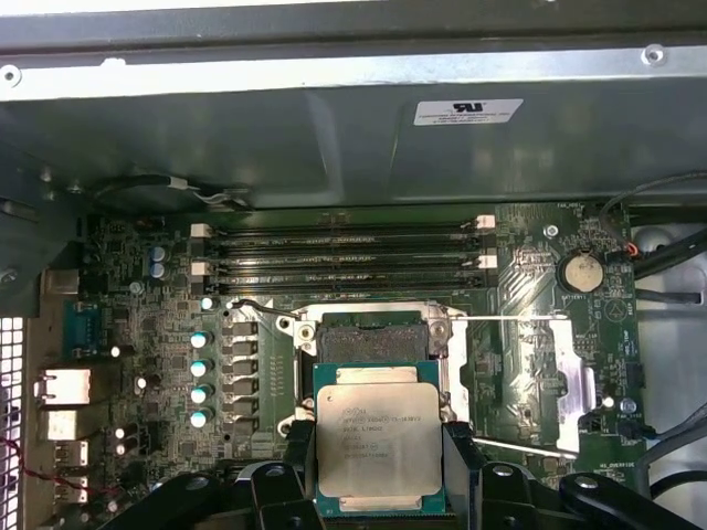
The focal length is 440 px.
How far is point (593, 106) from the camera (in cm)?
12.7
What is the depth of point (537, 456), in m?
0.228
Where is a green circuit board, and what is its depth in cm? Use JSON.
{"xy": [514, 383], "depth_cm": 23.2}
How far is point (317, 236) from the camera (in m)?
0.240
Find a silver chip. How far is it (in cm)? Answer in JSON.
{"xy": [379, 431], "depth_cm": 15.3}
